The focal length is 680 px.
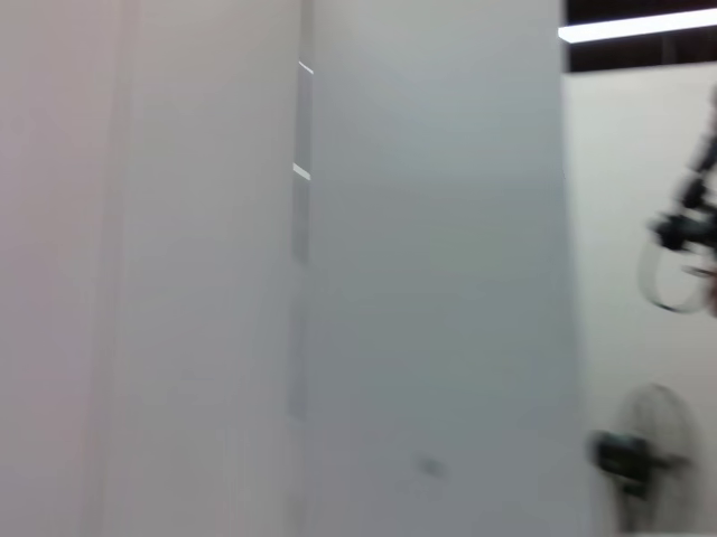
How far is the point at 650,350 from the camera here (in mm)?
2670

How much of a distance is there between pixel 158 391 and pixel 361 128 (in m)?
0.524

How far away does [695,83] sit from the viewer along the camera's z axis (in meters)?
2.825

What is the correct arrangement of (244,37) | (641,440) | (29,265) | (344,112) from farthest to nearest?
(641,440) > (344,112) > (244,37) > (29,265)

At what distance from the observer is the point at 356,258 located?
39.70 inches

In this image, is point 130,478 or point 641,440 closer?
point 130,478

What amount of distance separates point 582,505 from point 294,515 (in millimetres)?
388

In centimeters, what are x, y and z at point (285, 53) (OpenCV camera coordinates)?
(-9.4, -31.2, 97.7)

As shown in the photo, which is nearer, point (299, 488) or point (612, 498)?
point (299, 488)

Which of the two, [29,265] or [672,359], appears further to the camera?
[672,359]

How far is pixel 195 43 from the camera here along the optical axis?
773 mm

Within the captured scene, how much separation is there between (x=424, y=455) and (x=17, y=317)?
0.559 metres

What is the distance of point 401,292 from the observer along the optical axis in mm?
976

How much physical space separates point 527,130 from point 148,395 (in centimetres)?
61.7

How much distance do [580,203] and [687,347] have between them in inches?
27.63

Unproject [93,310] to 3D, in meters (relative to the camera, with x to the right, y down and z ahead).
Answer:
(-0.237, 0.036, 0.631)

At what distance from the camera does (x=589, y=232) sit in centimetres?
282.9

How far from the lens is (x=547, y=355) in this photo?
0.892 metres

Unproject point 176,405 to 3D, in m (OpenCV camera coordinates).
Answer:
(-0.190, 0.146, 0.744)

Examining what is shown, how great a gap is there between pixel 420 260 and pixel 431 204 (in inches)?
3.30

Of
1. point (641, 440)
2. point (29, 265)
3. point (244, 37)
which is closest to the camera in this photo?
point (29, 265)

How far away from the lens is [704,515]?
8.208 ft

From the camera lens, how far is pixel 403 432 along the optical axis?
3.073 feet
